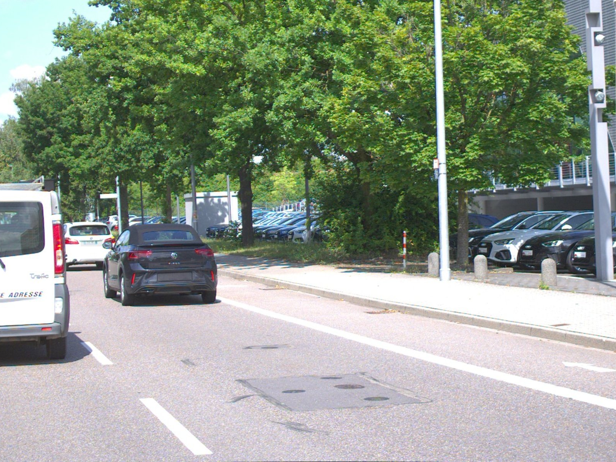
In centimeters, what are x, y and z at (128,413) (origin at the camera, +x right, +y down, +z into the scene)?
(-148, 149, 1088)

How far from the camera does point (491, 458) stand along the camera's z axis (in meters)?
8.39

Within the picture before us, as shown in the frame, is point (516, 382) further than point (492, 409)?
Yes

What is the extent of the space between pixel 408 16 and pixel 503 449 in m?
25.2

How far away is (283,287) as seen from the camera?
29807mm

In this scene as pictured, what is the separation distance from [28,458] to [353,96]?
85.0 ft

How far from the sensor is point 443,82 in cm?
2979

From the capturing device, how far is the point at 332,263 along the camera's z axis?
119 feet

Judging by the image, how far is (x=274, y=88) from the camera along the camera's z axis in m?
40.6

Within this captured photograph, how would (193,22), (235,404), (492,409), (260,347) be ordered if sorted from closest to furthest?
(492,409) < (235,404) < (260,347) < (193,22)

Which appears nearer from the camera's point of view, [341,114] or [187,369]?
[187,369]

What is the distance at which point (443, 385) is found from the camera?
12.1 metres

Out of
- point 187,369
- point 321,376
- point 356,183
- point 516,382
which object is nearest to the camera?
point 516,382

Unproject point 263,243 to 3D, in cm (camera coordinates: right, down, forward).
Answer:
(-172, 47, 5078)

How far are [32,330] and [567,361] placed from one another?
5.66 meters

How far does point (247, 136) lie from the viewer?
37286 mm

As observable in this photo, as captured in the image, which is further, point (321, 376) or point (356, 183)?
point (356, 183)

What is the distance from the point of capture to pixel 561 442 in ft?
29.2

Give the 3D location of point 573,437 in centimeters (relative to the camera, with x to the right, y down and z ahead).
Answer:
(183, 141, 904)

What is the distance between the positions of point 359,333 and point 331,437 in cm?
863

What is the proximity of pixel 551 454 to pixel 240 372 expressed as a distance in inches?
229

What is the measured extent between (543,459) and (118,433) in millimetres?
3264

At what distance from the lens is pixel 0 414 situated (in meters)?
10.9
